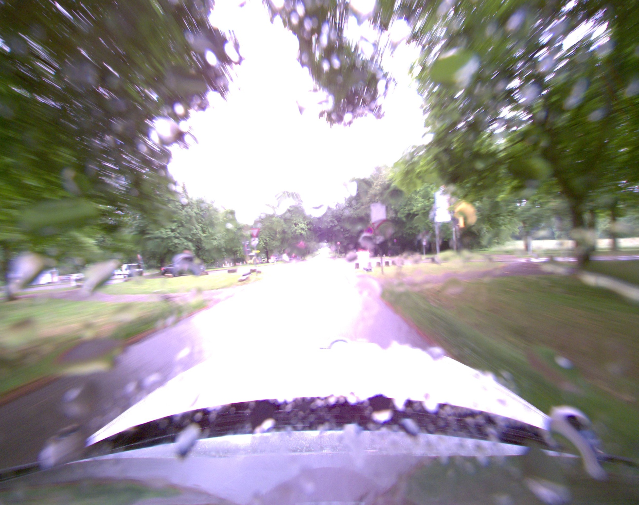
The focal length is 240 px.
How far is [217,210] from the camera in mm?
46375

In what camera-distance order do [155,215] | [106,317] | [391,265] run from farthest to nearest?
[391,265] > [106,317] > [155,215]

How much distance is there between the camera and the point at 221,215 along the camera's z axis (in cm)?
4974

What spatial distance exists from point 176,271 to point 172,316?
85.7 ft

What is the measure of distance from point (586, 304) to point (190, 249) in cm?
4263

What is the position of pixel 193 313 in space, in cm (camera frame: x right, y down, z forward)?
(-369, 173, 676)

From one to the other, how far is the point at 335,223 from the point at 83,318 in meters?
43.4

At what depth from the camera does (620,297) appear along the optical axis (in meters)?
6.05

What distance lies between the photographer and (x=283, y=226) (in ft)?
167

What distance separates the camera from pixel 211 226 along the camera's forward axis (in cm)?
4384

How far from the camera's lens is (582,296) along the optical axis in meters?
6.37

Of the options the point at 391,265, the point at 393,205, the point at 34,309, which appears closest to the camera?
the point at 34,309

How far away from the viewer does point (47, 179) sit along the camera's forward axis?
7128 millimetres

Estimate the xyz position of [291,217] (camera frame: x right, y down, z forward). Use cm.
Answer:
(-707, -715, 5201)

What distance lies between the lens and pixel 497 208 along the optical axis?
1146 inches

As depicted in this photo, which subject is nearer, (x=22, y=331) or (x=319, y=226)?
(x=22, y=331)

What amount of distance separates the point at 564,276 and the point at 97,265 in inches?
631

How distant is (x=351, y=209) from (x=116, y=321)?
149 feet

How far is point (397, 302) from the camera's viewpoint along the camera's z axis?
21.3 ft

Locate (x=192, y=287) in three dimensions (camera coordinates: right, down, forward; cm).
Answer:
(-786, 217, 1431)

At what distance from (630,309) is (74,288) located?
35283 mm

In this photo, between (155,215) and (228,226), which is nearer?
(155,215)

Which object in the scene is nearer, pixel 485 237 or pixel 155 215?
pixel 155 215
